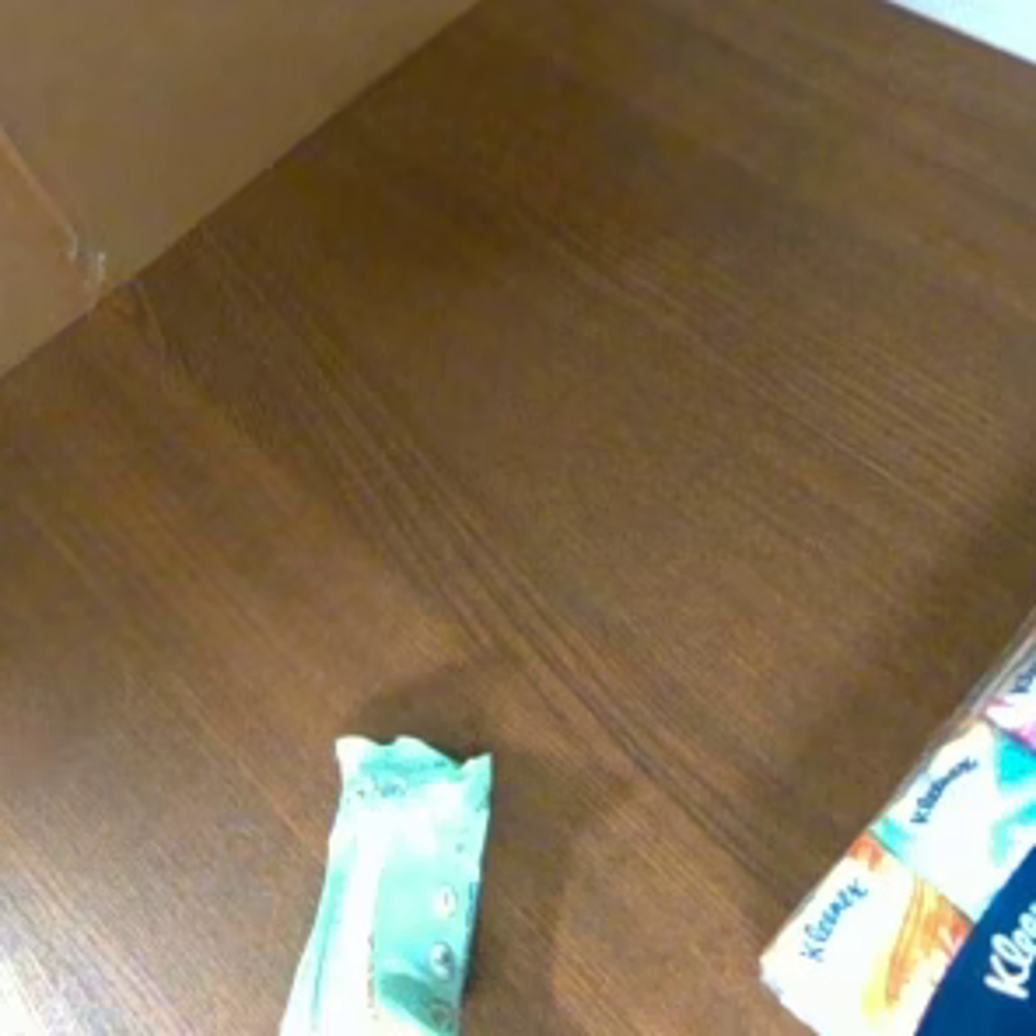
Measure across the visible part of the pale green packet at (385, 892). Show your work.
Physical span ~ 5.3 cm
Opposite edges: (326, 883), (474, 907)
Span in the image = sqrt((474 - 326)**2 + (907 - 883)**2) = 150 px
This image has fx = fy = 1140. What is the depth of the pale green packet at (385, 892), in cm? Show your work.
Distance = focal length * physical span / span in the image = 1140 * 5.3 / 150 = 40.3 cm
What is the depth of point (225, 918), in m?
0.429
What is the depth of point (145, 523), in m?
0.533
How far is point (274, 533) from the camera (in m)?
0.519
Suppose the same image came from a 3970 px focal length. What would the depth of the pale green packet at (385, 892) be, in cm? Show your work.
Distance = focal length * physical span / span in the image = 3970 * 5.3 / 150 = 140.3 cm
